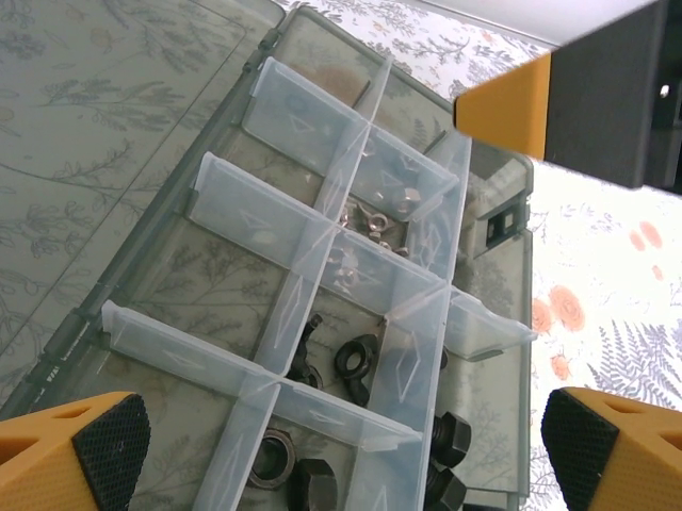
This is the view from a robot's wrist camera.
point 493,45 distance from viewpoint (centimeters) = 48
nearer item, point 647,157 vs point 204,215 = point 647,157
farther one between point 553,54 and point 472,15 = point 472,15
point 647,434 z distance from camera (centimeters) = 7
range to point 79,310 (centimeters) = 14
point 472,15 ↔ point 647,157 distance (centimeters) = 43
